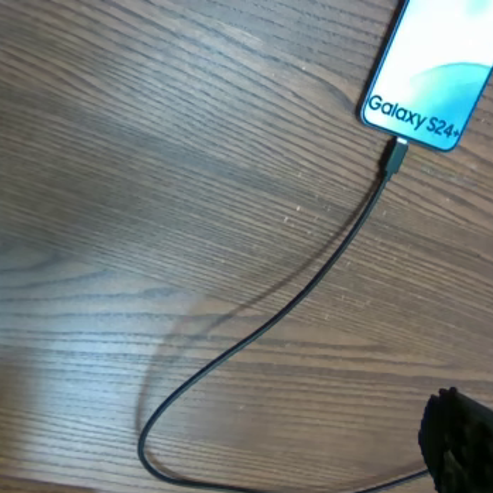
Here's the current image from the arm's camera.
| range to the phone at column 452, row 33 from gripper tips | 0.293 m. |
